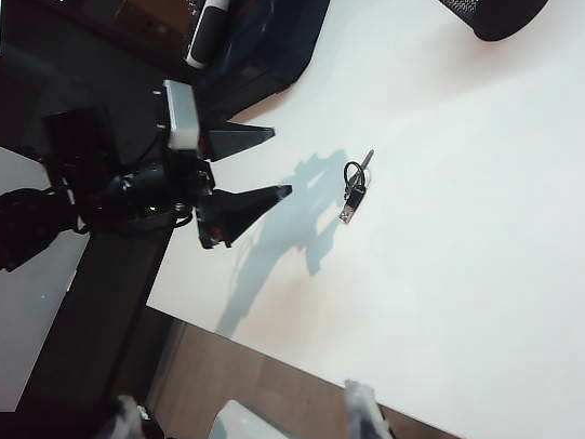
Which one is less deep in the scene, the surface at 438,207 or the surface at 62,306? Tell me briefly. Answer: That would be the surface at 438,207.
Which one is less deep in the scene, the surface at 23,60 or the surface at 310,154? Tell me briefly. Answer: That would be the surface at 310,154.
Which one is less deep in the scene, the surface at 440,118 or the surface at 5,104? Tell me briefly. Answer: That would be the surface at 440,118.
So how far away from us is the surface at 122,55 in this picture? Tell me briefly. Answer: I'd estimate 2.99 m.
